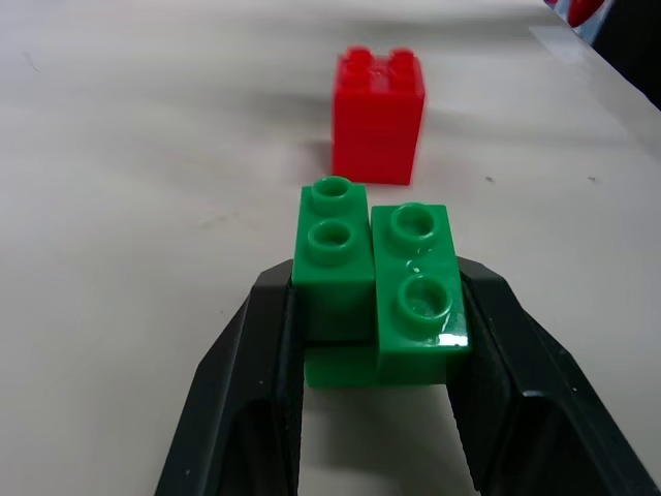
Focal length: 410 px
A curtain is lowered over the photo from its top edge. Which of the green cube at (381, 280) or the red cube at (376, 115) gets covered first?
the red cube
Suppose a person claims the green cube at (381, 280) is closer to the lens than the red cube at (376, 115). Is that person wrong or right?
right
